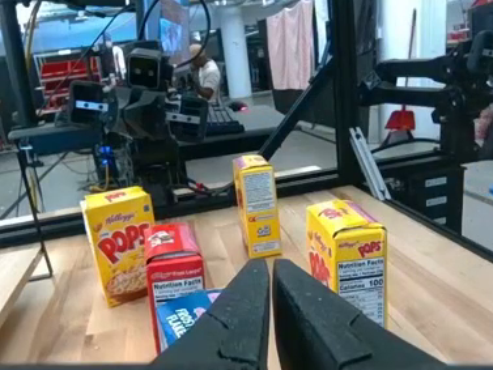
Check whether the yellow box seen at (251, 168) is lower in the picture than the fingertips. No.
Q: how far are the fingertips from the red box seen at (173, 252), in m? About 0.220 m straight-line.
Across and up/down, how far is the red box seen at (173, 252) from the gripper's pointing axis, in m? Move 0.055 m left and 0.090 m down.
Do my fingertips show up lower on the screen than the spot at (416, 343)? No.
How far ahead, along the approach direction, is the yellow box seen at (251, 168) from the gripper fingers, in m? 0.423 m forward.
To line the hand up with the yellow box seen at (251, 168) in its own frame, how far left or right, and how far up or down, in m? Go 0.014 m right and 0.086 m down.
